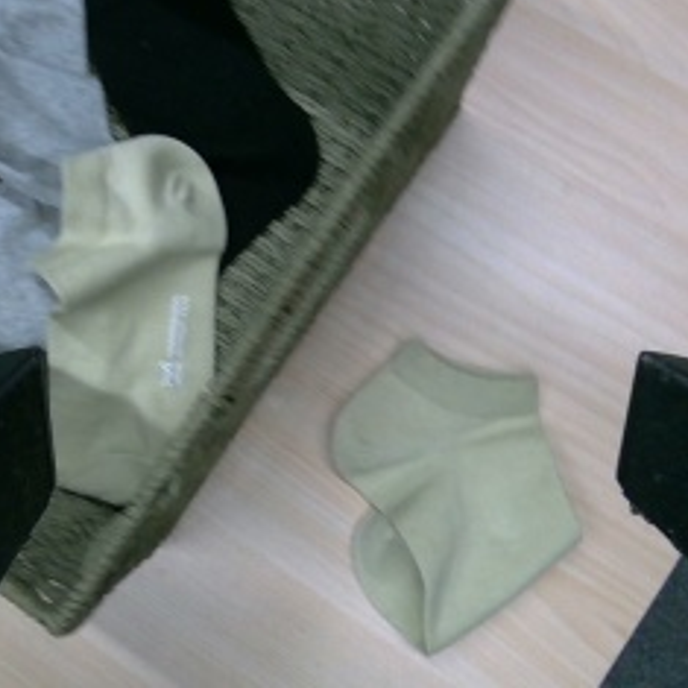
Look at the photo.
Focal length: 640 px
[request] Range to the woven basket @ (373,48)? Spell it out.
[reply] Twelve inches.
[request] In the real world, how wide is the sock @ (443,455)? Spell it out.
[reply] Three inches.
[request] Measure longest side of the sock @ (443,455). Spell it out.
[reply] Five inches.
